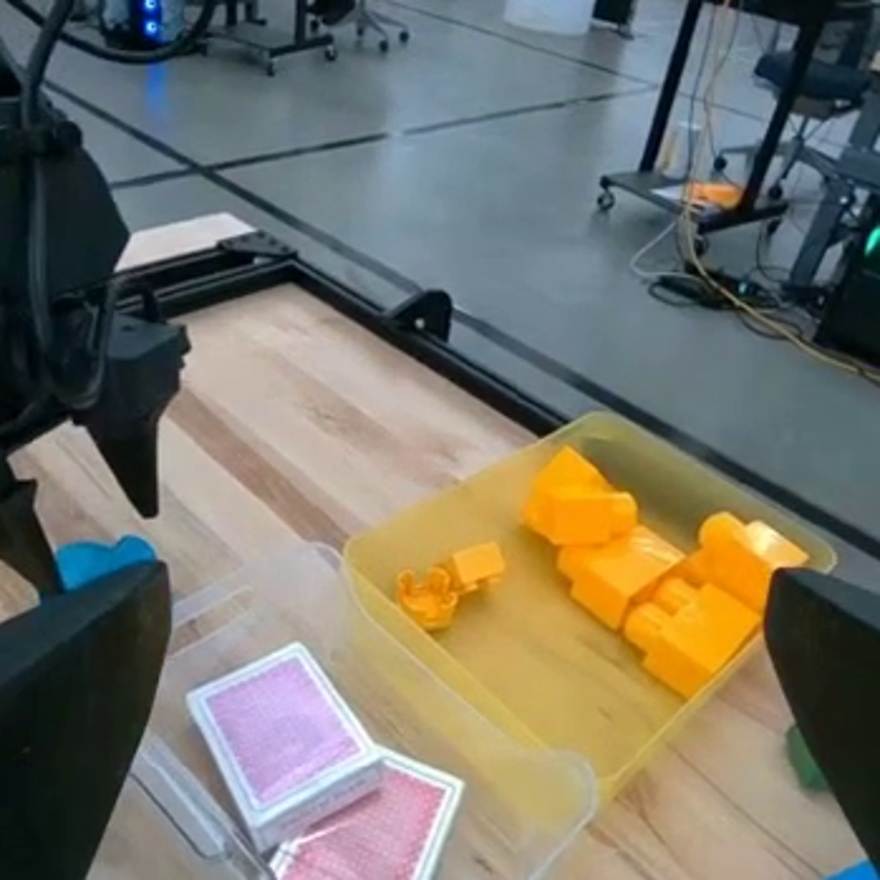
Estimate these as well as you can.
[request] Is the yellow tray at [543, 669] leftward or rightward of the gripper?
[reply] Right
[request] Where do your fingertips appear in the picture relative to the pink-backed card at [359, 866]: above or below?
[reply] Above
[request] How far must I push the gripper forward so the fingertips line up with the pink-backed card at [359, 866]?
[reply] 17.8 cm
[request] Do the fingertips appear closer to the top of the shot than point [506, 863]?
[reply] Yes
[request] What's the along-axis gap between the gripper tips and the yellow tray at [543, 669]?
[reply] 31.6 cm
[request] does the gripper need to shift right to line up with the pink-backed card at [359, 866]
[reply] No
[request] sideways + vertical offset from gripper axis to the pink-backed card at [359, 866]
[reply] Left: 2.7 cm / down: 23.9 cm
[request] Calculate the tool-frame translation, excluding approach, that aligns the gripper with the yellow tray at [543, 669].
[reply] Right: 7.6 cm / down: 23.3 cm
